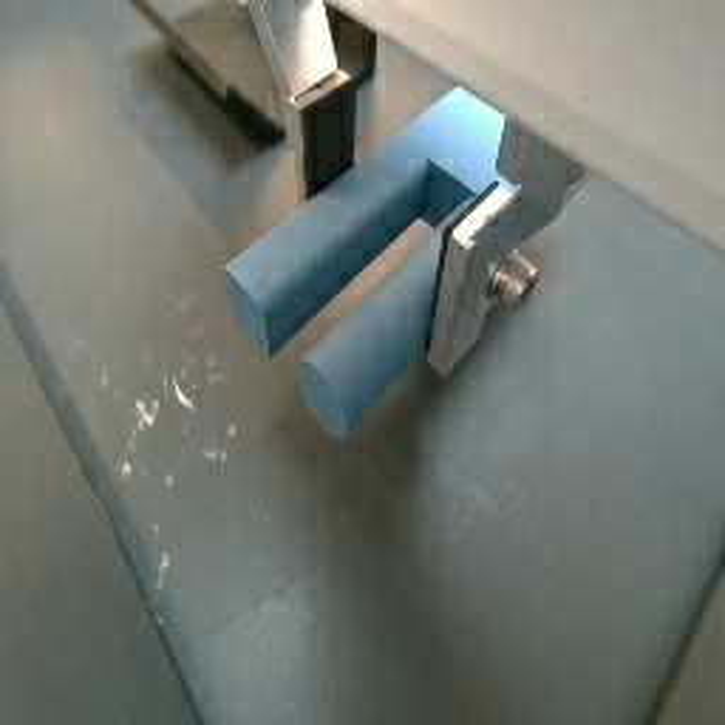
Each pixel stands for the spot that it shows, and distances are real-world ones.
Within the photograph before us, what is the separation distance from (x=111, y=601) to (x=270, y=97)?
0.701ft

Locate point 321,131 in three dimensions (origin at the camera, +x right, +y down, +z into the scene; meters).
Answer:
(-0.010, -0.054, 0.136)

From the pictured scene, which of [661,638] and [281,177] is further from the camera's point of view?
[281,177]

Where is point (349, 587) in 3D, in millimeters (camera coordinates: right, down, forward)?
(-2, 58, 153)

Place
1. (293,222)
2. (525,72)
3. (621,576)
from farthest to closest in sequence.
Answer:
1. (621,576)
2. (293,222)
3. (525,72)

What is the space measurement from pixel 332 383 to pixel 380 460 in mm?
69

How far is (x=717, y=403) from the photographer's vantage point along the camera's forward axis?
185 millimetres

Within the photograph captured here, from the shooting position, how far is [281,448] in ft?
0.572

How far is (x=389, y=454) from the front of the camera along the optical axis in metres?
0.174

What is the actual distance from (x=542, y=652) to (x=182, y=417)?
0.481 feet

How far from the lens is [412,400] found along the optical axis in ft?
0.604

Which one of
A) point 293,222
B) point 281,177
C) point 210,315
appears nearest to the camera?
point 293,222

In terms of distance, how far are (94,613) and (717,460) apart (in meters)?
0.228

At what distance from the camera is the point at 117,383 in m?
0.185

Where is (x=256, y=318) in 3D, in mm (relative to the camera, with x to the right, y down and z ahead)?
(-28, -10, 126)

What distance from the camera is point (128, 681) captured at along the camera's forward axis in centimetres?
12.4

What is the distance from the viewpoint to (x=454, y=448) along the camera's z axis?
6.91 inches

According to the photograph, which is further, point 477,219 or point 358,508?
point 358,508

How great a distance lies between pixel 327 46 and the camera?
129mm

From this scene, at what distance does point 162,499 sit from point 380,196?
114 millimetres

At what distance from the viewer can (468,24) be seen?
63mm

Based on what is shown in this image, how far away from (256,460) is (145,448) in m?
0.044

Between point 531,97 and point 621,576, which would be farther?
point 621,576
